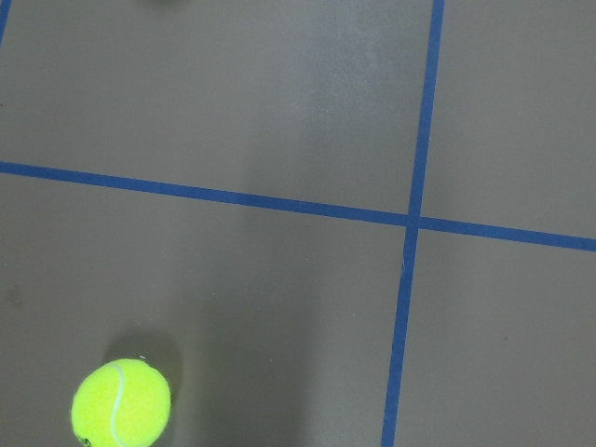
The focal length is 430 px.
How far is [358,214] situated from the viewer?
14.33 inches

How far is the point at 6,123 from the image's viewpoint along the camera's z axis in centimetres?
39.2

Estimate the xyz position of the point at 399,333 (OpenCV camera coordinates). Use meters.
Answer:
(0.083, 0.091, 0.351)

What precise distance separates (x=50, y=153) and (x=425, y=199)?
0.333 m

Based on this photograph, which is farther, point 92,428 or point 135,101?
point 135,101

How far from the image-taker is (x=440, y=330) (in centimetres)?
34.9

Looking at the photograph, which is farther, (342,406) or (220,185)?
(220,185)

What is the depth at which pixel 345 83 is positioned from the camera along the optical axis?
14.88 inches

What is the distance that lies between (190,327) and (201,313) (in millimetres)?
15

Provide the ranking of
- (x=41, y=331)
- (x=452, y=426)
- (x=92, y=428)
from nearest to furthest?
(x=92, y=428) < (x=452, y=426) < (x=41, y=331)

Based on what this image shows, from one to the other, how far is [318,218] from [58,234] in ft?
0.749

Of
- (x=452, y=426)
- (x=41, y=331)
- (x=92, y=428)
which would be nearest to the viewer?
(x=92, y=428)

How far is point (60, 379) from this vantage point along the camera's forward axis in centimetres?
36.3

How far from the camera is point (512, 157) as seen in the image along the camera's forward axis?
1.187 feet

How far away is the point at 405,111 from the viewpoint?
0.372m

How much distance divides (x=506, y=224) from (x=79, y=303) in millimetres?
367

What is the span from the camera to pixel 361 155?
37.0 centimetres

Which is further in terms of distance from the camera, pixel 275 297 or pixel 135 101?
pixel 135 101

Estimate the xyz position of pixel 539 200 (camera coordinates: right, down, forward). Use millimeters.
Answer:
(201, -18, 356)

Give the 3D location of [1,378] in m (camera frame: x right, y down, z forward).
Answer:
(-0.254, 0.134, 0.365)

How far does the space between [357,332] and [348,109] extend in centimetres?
19.1

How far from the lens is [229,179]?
1.227ft

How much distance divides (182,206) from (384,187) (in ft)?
0.574
